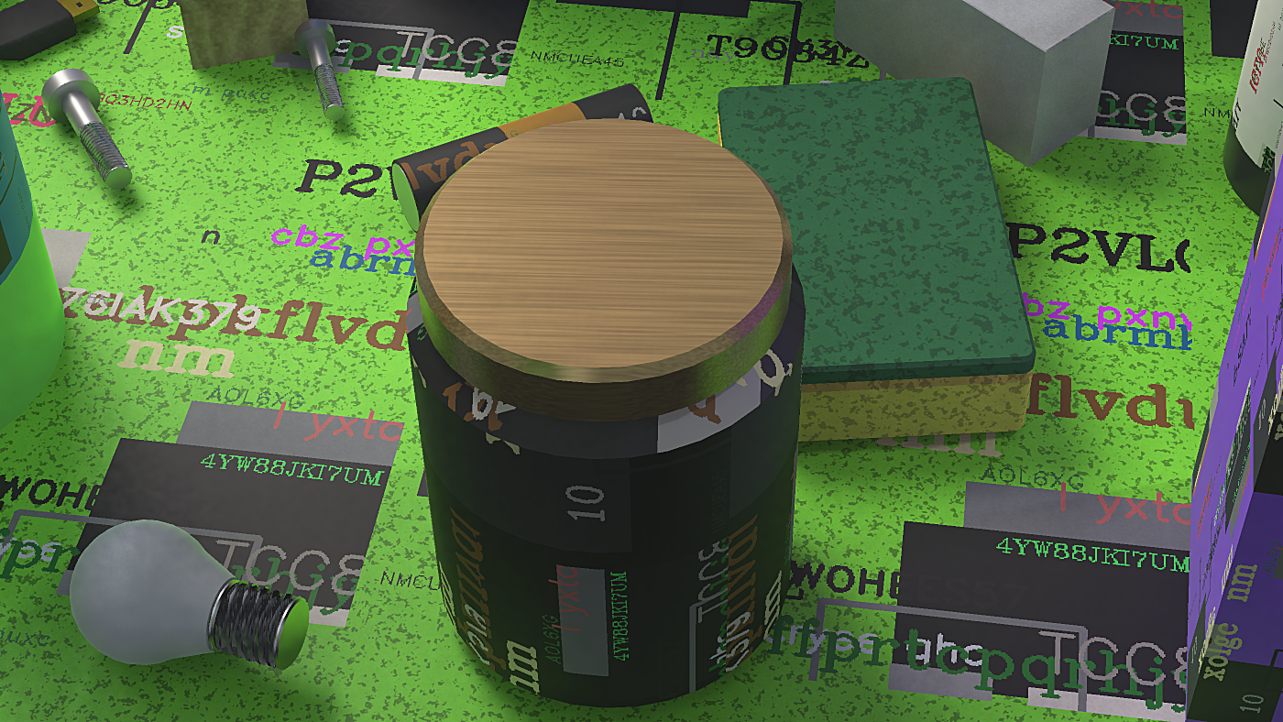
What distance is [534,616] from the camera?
0.47 metres

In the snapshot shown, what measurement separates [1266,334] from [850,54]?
233 millimetres

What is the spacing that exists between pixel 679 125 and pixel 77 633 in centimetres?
22.4

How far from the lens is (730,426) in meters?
0.43

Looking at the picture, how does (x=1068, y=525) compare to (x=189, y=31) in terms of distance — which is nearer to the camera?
(x=1068, y=525)

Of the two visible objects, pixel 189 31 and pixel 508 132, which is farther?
pixel 189 31

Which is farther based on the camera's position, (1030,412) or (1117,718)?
(1030,412)

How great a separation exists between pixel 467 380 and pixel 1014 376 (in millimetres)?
160

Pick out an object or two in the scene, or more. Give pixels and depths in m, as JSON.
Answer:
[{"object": "sponge", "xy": [892, 255], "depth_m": 0.549}, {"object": "bulb", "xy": [177, 601], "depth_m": 0.482}]

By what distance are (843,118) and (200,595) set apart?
214 millimetres

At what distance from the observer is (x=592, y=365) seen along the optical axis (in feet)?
1.35

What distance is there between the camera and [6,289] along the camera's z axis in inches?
20.95

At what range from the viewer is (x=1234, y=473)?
458mm

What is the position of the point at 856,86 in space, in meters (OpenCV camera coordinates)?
(0.058, -0.074, 0.594)

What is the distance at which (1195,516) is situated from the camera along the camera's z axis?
0.52 m

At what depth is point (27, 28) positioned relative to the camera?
647 mm

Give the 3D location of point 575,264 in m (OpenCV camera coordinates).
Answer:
(-0.013, -0.019, 0.431)

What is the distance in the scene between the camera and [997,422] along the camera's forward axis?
1.774ft
